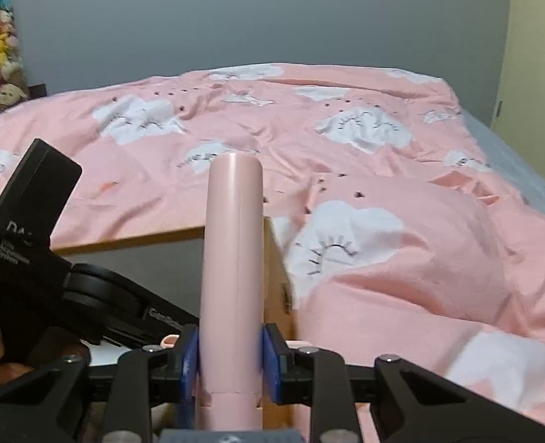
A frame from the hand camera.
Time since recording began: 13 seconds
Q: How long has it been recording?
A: It has been recording for 13 seconds.
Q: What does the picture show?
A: A black gripper holds a pink object upright in front of an open box and a bed with pink, cloud-patterned bedding.
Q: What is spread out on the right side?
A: Patterned bedding
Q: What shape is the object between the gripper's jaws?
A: A tall cylinder
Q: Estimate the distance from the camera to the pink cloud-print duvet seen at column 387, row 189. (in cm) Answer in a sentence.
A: The camera is 44.4 cm from the pink cloud-print duvet seen at column 387, row 189.
